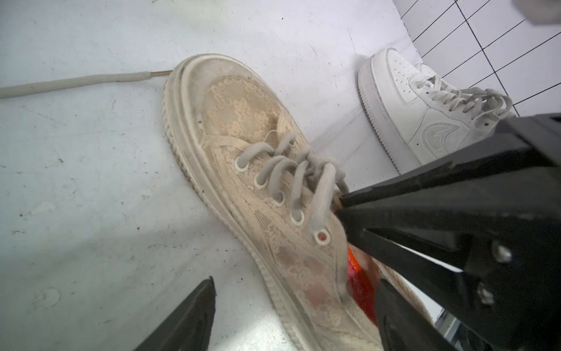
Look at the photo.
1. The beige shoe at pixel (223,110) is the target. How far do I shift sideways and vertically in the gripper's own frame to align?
You'd move 4.6 centimetres to the left and 6.4 centimetres up.
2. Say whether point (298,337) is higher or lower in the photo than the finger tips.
Point (298,337) is lower in the photo.
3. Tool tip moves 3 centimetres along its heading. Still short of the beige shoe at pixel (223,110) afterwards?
Yes.
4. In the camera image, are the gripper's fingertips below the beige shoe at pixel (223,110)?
Yes.
